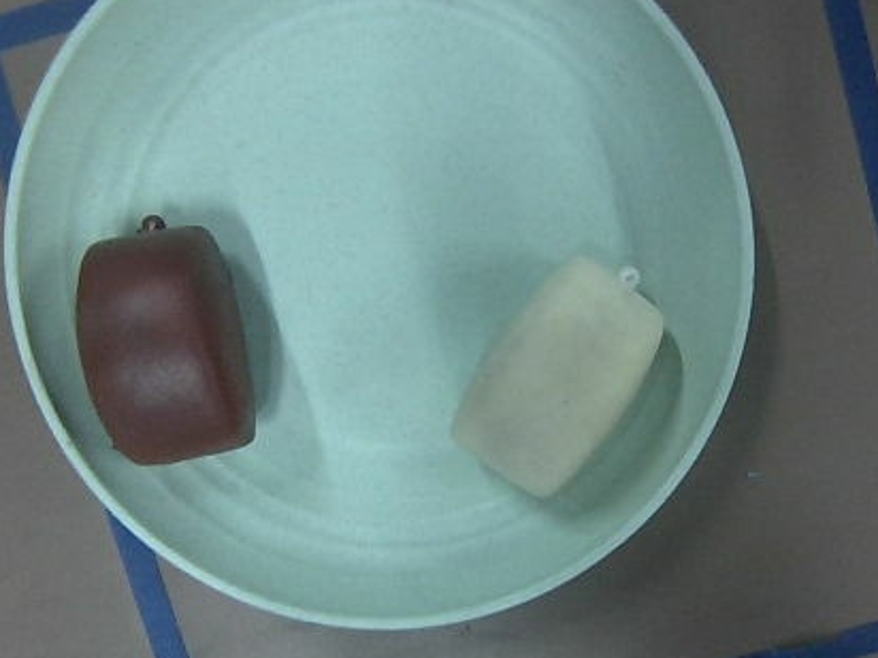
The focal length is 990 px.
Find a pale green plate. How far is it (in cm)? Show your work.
Pixel: (403, 90)
Endpoints: (7, 253), (751, 253)
Apparent span = 751 - 7 = 744 px
Actual span ≈ 19.7 cm
Distance from the camera = focal length × actual span / apparent span = 990 × 19.7 / 744 = 26.2 cm
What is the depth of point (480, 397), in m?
0.258
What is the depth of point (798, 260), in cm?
28.8
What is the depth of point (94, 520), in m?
0.295
